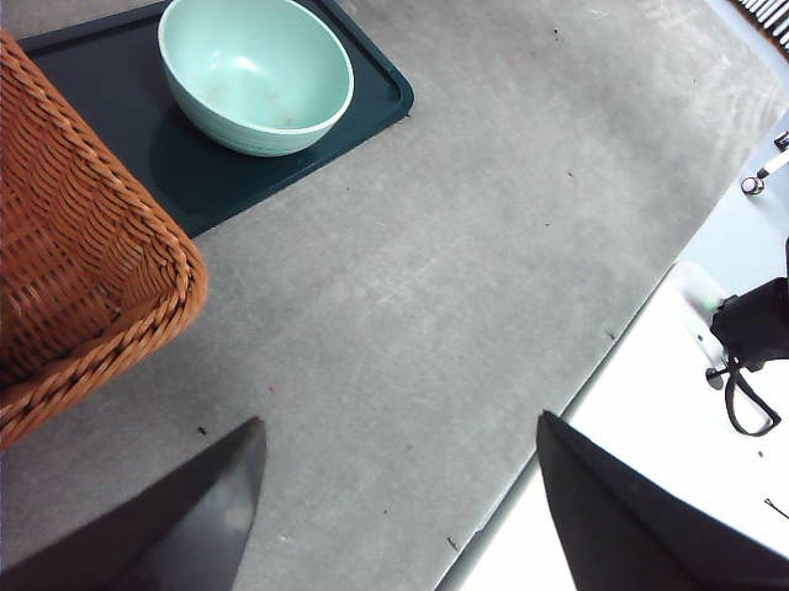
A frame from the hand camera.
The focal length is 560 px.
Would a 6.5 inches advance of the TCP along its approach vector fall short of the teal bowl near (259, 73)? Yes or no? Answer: Yes.
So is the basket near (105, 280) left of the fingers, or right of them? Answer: Left.
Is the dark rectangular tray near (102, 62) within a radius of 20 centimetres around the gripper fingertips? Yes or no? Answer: No.
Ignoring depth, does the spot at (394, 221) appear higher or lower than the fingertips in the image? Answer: Higher.
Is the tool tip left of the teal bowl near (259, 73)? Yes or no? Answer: No.
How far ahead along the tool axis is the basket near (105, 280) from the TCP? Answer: ~17.9 centimetres.
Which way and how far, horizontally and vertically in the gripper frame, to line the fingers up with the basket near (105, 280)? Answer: Left by 16.0 centimetres and down by 2.6 centimetres.
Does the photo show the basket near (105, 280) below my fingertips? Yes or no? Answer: No.
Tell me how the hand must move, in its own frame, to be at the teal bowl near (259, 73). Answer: Left by 10.7 centimetres, up by 8.0 centimetres and forward by 33.9 centimetres.
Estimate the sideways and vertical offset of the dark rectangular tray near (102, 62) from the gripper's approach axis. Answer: Left by 20.0 centimetres and up by 8.6 centimetres.
